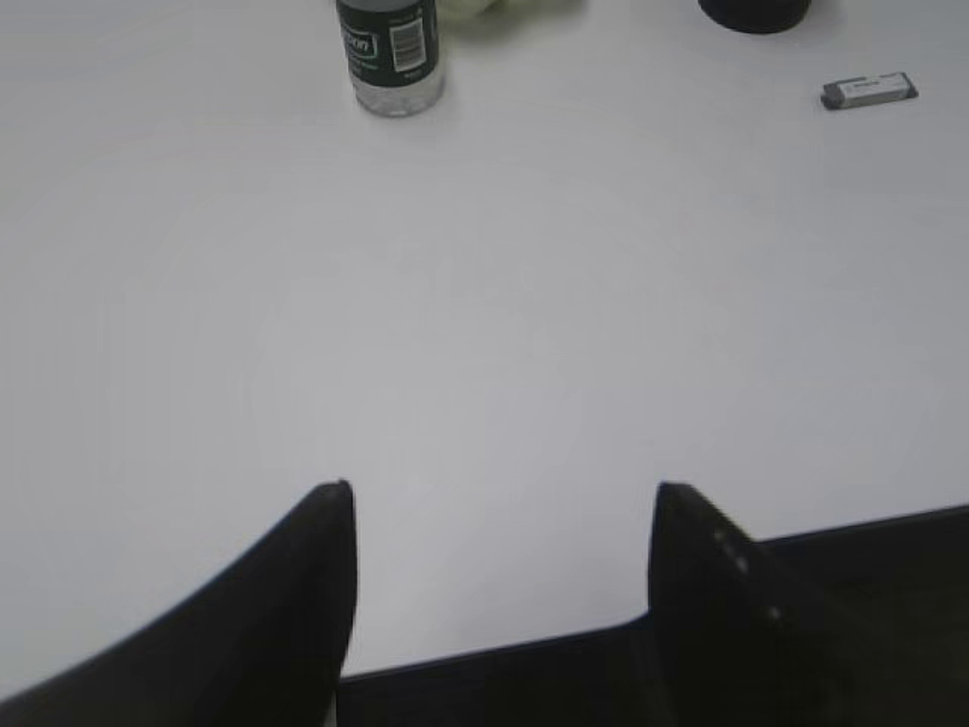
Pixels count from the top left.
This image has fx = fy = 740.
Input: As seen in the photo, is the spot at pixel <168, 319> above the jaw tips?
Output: yes
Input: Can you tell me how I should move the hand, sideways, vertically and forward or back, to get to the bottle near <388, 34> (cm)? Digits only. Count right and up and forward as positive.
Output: (-6.1, 8.6, 34.8)
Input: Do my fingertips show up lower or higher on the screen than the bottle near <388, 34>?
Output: lower
